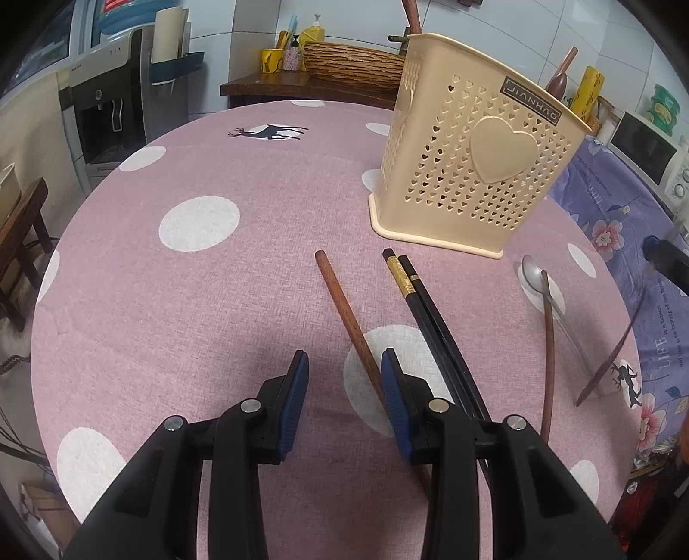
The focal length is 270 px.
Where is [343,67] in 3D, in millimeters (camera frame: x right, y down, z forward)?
(-6, -616, 543)

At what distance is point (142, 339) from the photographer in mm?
118

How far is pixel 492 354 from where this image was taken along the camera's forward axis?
15.5 centimetres

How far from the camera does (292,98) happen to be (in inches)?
23.64

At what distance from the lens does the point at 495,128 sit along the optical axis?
0.399 feet

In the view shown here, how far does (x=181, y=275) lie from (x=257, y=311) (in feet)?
0.200

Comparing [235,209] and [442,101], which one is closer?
[442,101]

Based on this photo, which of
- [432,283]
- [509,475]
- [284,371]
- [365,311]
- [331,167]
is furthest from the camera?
[331,167]

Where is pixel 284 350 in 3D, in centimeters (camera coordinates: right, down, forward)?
(-3.2, 3.3, 13.5)

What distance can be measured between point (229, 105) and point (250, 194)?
2.395 feet

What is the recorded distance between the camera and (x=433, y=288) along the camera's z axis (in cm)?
18.2

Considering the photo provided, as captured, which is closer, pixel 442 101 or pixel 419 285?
pixel 442 101

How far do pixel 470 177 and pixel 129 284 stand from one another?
24.5 cm

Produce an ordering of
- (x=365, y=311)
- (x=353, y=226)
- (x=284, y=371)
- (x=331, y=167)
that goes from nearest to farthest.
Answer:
1. (x=284, y=371)
2. (x=365, y=311)
3. (x=353, y=226)
4. (x=331, y=167)

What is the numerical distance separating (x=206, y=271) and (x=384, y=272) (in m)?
0.121

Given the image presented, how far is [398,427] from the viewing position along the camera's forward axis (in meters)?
0.080

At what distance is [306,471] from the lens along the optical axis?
10.0 cm

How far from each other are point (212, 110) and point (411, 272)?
90.6cm

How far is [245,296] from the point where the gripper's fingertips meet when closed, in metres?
0.070

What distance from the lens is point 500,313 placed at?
7.05 inches

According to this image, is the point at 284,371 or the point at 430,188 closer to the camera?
the point at 284,371

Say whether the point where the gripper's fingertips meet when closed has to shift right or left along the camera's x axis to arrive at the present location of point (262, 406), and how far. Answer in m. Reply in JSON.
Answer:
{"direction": "left", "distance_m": 0.027}

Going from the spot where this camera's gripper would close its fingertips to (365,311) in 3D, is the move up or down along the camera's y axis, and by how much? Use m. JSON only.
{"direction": "up", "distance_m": 0.021}

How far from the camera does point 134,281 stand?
0.139 m

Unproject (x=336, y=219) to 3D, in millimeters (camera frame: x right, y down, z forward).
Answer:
(-7, -55, 207)

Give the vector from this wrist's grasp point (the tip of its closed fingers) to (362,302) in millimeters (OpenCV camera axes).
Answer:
(11, -26, 33)

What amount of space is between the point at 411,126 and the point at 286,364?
0.154m
